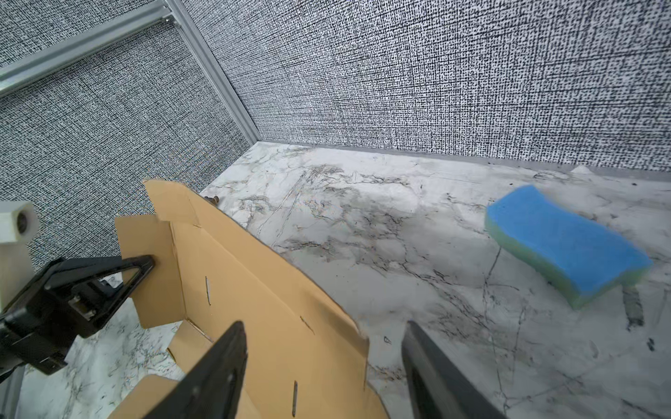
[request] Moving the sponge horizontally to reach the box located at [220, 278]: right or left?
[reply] left
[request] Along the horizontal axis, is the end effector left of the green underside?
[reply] Yes.
